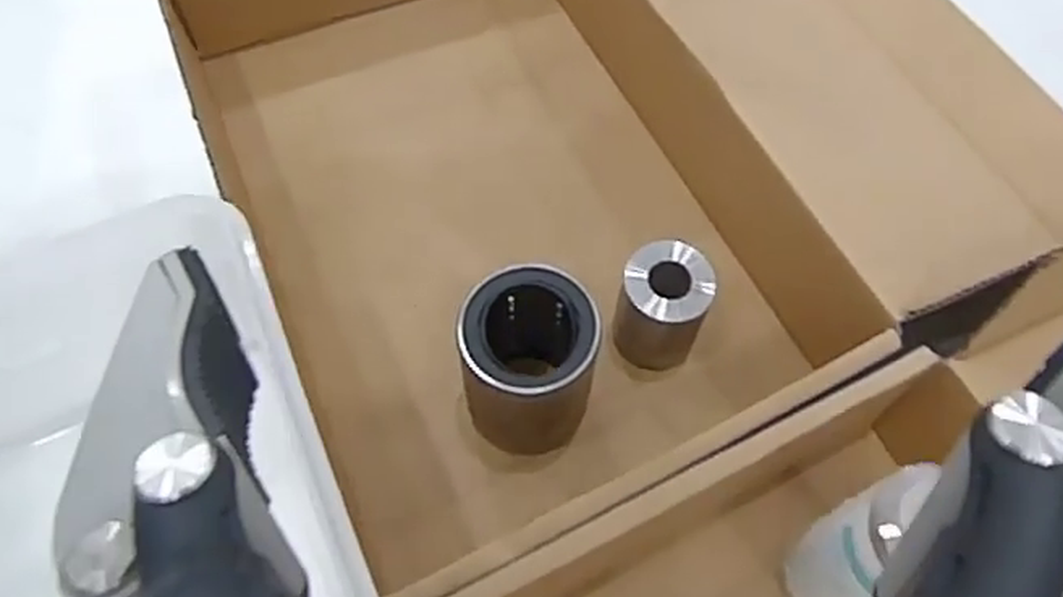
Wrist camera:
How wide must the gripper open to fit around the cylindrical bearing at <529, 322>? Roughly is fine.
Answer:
5 centimeters
